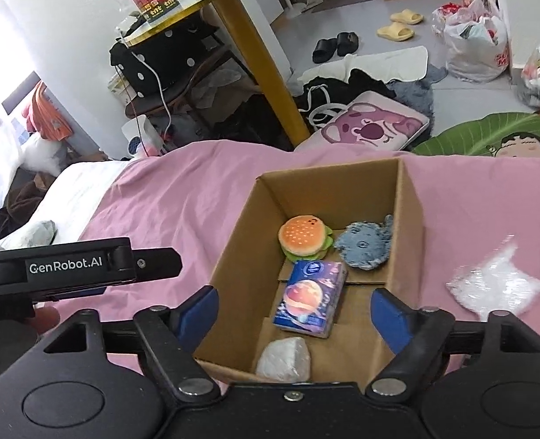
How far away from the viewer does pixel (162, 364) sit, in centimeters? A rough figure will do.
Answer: ~6 cm.
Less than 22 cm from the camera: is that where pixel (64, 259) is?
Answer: Yes.
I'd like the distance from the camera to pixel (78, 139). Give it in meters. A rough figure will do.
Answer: ~1.87 m.
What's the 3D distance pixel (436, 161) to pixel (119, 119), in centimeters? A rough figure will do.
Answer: ~145 cm.
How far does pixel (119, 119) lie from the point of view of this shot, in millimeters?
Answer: ~1393 mm.
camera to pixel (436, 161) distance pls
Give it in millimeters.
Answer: ~347 mm.
